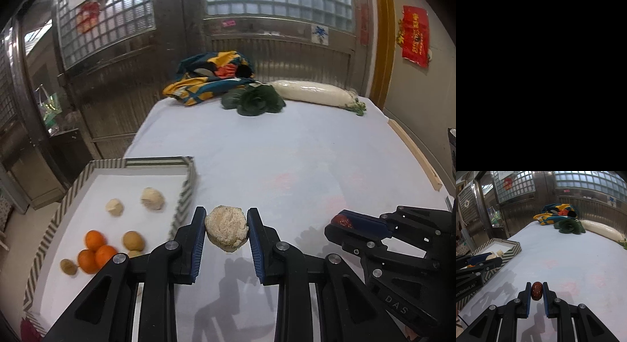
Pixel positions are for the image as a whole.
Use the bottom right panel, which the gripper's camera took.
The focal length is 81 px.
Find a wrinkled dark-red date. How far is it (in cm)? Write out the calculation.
Position in the image: (537, 291)
Edge pixels: (536, 301), (537, 281)
Size in pixels = √((537 − 536)² + (301 − 281)²) = 20 px
True size ≈ 2.8 cm
Distance = focal length × true size / size in pixels = 81 × 2.8 / 20 = 11.3 cm
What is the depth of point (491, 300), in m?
0.170
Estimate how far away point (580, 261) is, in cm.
22.0
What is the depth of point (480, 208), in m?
1.155
